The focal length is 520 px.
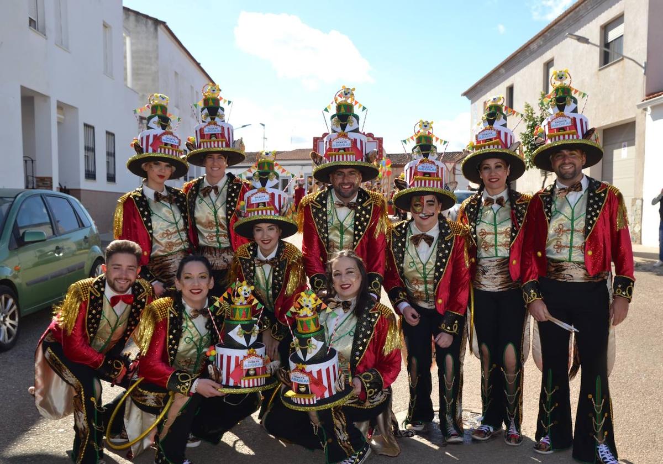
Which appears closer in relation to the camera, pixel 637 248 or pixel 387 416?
pixel 387 416

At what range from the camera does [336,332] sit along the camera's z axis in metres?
3.52

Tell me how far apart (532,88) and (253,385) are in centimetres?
2165

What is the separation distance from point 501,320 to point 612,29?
15926 millimetres

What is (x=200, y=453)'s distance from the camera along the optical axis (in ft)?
11.6

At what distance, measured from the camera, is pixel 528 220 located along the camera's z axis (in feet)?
12.1

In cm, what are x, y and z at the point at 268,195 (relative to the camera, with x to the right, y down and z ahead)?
(-47, -27, 383)

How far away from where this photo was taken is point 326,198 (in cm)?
414

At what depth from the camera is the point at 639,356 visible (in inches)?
216

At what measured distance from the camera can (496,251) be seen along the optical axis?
3703 mm

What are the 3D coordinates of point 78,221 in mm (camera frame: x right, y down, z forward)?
(-3593, -145, 7367)

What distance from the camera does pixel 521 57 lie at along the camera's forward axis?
2244 cm

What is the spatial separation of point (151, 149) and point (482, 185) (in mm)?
2607

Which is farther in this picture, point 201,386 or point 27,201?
point 27,201

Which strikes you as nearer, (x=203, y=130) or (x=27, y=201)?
(x=203, y=130)

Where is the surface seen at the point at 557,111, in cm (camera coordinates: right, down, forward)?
(160, -86, 369)

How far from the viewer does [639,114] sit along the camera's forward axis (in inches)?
569

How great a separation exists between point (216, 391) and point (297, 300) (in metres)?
0.74

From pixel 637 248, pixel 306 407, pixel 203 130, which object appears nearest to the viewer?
pixel 306 407

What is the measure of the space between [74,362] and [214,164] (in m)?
1.85

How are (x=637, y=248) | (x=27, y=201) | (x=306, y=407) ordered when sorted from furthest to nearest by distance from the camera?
(x=637, y=248)
(x=27, y=201)
(x=306, y=407)

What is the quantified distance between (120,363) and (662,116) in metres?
14.8

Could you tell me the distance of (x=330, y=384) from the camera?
3094 mm
